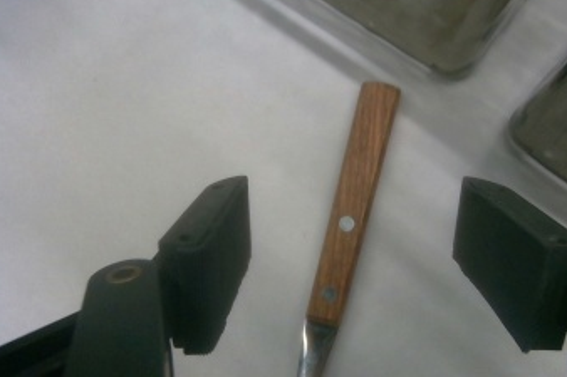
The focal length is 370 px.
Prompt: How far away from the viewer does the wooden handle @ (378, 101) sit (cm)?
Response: approx. 14.9 cm

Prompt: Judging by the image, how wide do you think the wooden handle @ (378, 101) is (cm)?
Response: approx. 1.4 cm

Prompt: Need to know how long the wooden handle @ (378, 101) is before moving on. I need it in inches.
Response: approx. 3.8 in

